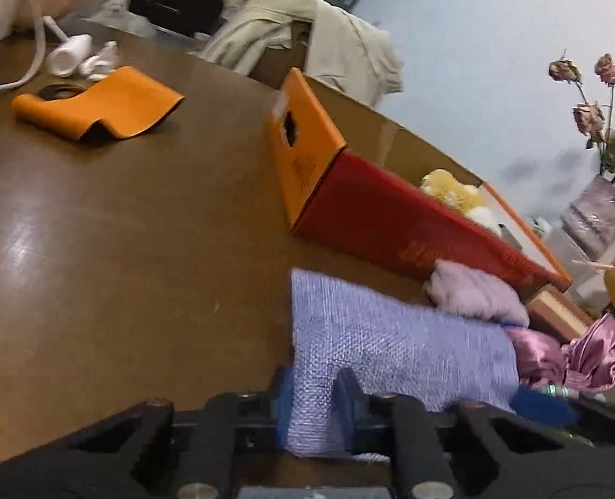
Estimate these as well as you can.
Do you think the surface at (226, 204) or the surface at (199, 489) is closer to the camera?
A. the surface at (226, 204)
B. the surface at (199, 489)
B
Do you think the surface at (293, 175) or the surface at (484, 168) is closer to the camera?
A. the surface at (293, 175)
B. the surface at (484, 168)
A
Do you think the surface at (495, 97) or the surface at (274, 169) is closer to the camera?
A. the surface at (274, 169)
B. the surface at (495, 97)
A
depth of the surface at (463, 3)
A. 68.1cm
B. 31.2cm
C. 14.3cm
D. 148.8cm
D
